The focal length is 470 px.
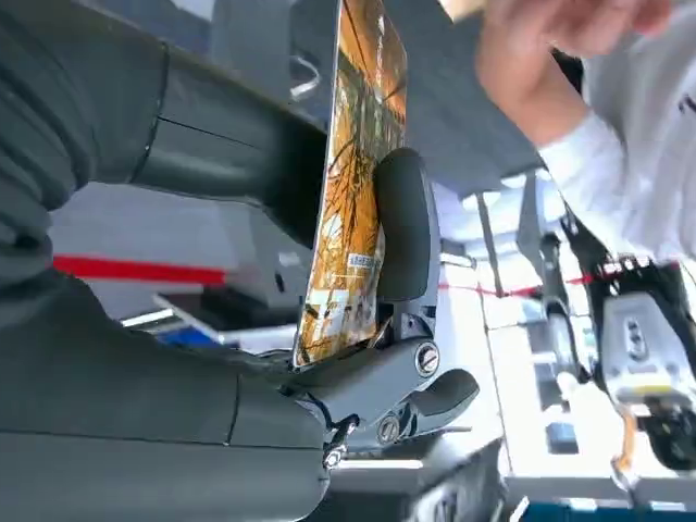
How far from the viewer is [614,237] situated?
0.655 meters

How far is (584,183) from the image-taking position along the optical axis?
65.8 centimetres

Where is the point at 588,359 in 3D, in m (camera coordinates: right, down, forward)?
(0.881, 0.360, 1.660)

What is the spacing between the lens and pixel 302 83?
194.5 cm

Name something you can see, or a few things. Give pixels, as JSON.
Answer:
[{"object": "card", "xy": [355, 185]}]

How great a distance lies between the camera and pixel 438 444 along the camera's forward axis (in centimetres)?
494.5

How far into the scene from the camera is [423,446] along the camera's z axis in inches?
196.19

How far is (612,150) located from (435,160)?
2.395 meters

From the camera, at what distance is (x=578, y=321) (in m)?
1.728

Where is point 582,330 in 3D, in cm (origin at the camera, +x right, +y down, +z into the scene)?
(88.0, 25.9, 170.7)

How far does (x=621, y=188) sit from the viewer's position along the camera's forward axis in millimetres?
638

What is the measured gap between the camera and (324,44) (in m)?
1.751
